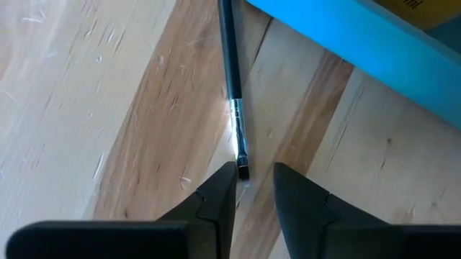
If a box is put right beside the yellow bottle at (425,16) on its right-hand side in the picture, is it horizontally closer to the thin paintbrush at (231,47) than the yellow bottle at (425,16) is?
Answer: No.
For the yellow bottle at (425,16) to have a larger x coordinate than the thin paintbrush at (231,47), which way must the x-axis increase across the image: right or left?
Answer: Right.
